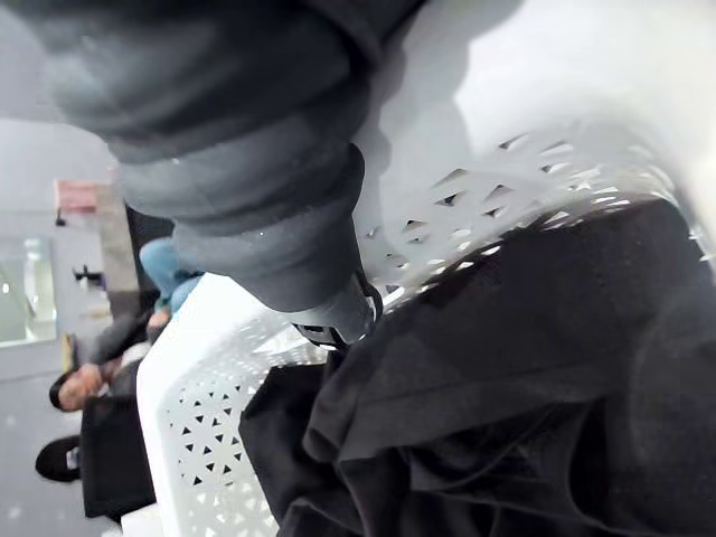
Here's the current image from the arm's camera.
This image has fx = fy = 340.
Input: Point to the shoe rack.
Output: Not in this picture.
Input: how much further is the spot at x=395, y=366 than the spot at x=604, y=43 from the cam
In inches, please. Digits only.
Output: 2.5
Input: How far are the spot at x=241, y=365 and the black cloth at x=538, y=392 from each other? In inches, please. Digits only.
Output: 5.8
